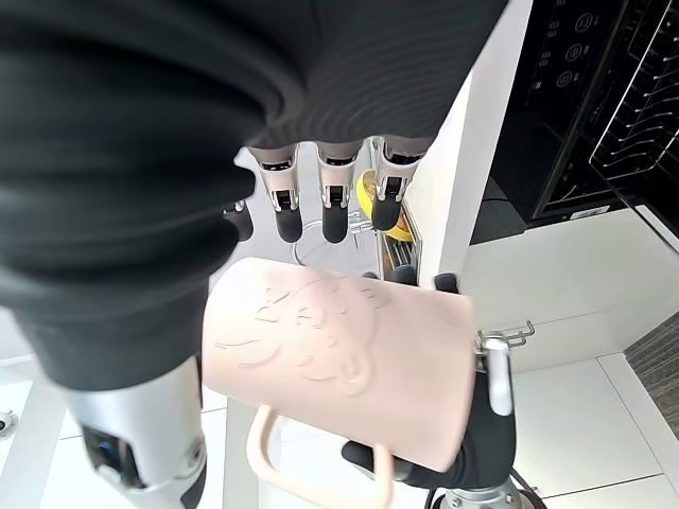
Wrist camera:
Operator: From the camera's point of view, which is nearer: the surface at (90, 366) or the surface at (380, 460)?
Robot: surface at (90, 366)
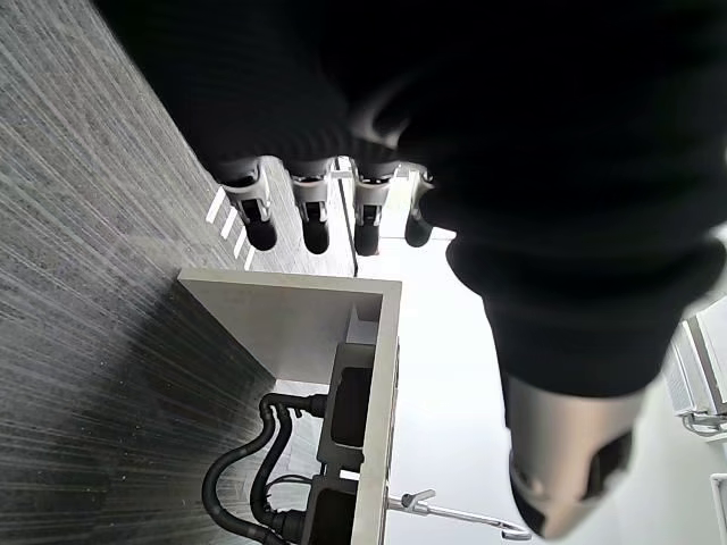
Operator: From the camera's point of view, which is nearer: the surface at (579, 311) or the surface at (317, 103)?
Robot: surface at (579, 311)
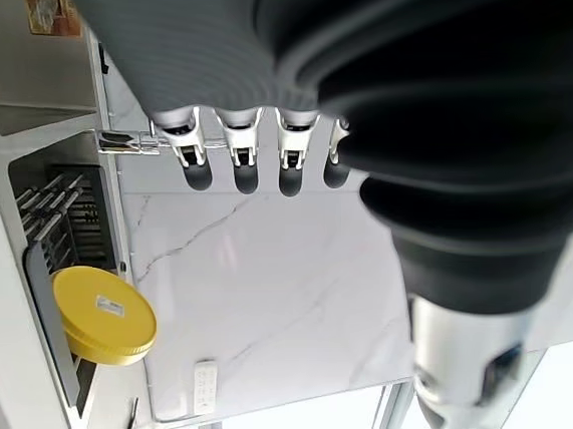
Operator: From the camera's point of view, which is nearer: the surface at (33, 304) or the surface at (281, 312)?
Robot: surface at (33, 304)
